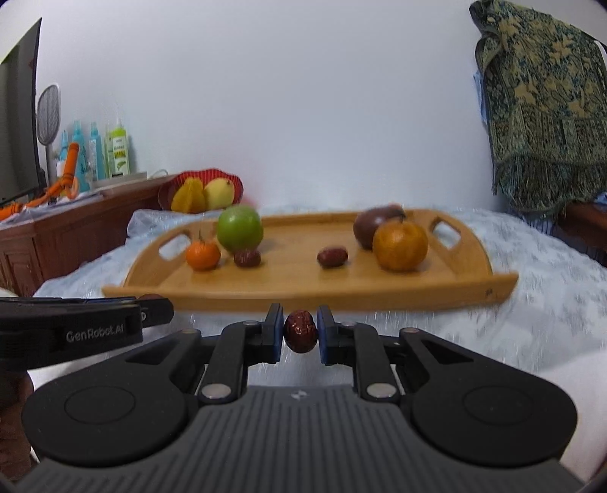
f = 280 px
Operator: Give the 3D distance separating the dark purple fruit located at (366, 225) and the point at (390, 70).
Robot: 59.0 cm.
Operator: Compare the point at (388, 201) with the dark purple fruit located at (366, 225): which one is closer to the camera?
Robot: The dark purple fruit located at (366, 225).
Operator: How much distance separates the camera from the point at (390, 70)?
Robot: 64.3 cm.
